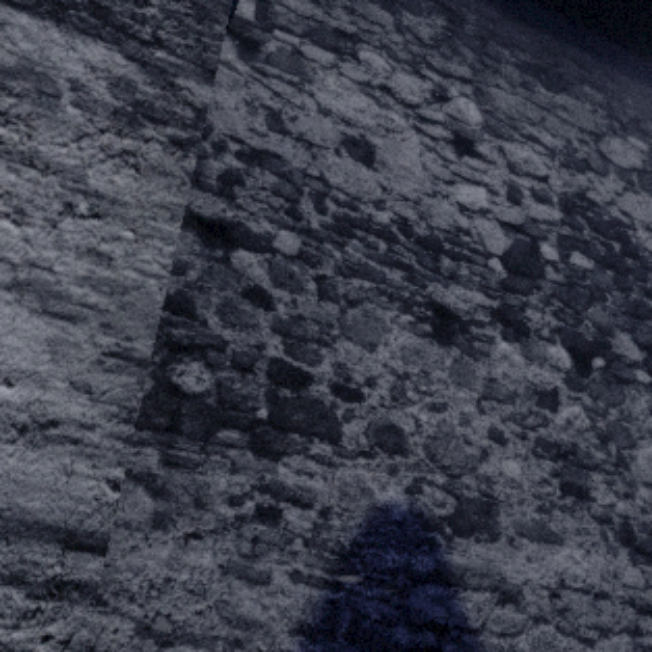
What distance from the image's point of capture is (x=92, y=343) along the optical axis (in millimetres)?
1571

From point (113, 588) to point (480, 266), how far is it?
7.97 feet

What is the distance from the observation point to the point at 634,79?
486cm

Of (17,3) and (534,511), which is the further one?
(534,511)

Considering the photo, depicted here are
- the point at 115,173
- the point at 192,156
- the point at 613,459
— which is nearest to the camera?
the point at 115,173

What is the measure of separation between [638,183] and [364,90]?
2014 mm

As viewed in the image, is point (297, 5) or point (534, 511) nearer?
point (534, 511)

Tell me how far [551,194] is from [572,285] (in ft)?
1.91

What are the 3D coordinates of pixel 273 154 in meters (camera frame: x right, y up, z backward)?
(-0.27, 0.83, -3.28)

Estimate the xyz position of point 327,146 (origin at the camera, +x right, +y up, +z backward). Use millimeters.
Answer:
(-8, 908, -3443)

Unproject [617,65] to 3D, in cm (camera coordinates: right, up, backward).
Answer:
(199, 178, -483)

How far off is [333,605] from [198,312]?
4.40ft

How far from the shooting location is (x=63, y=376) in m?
1.51

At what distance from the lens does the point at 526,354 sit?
11.8 ft

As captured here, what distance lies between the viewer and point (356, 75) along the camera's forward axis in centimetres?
369

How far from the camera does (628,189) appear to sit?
4.43 meters

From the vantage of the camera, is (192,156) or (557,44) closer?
(192,156)

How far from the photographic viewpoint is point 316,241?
3.22 metres

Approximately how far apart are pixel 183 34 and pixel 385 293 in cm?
162

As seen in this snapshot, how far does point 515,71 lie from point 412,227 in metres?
1.51

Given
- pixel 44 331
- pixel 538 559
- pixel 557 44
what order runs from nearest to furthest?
pixel 44 331, pixel 538 559, pixel 557 44

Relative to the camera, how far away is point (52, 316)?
1.55 metres

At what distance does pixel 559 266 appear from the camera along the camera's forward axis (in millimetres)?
3922
